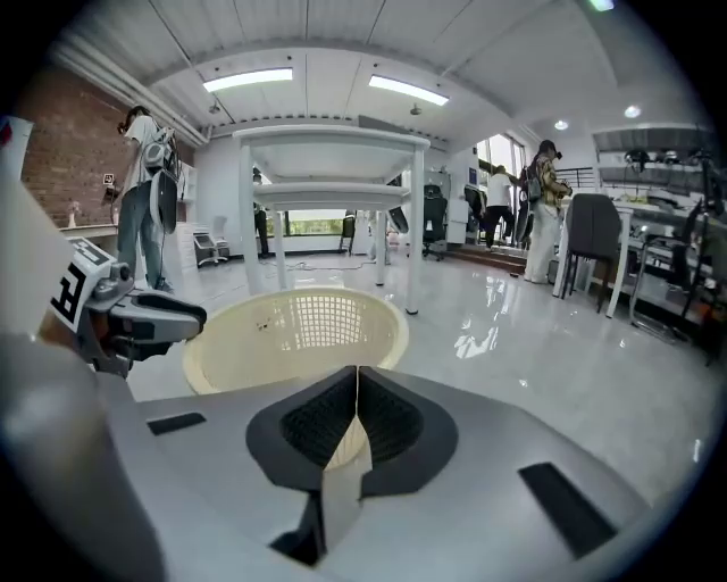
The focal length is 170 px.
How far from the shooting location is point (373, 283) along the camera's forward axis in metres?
1.368

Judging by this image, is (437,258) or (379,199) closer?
(379,199)

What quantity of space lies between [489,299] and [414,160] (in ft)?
3.229

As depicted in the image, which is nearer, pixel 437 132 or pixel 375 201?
pixel 375 201

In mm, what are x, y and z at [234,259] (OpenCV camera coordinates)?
(-2672, -504, 3123)

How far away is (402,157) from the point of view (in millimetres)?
700

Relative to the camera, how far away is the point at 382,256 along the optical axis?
1242 mm

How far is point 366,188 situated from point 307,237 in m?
3.198

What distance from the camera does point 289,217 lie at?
3.493 metres

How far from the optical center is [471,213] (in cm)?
388.2

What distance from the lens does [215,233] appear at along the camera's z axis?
2.353 m

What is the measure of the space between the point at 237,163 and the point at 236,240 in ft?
5.489

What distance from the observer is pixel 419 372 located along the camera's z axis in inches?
17.36

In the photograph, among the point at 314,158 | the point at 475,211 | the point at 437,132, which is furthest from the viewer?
the point at 475,211

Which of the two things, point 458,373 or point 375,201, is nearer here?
point 458,373

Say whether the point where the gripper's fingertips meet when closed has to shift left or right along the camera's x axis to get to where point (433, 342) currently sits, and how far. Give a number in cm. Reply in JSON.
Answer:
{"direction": "right", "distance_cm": 27.2}

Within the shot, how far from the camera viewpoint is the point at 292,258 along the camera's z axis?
293.7cm

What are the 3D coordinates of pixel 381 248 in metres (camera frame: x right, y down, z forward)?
(0.146, -0.256, 1.221)

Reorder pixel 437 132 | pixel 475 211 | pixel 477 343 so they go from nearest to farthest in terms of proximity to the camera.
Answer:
pixel 477 343, pixel 437 132, pixel 475 211

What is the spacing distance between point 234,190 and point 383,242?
11.858ft

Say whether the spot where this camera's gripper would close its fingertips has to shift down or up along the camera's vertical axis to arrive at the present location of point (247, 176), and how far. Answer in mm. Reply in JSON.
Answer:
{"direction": "up", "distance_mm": 460}

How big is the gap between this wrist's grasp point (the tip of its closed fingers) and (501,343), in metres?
0.720

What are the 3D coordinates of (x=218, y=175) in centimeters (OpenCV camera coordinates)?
(-298.5, -226.6, 260.2)

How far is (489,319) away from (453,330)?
0.260m

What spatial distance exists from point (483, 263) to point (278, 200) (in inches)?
123.69

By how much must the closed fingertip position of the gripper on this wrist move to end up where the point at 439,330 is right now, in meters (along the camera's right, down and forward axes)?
(0.333, 0.142, 0.559)

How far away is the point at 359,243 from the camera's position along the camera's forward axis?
11.410 ft
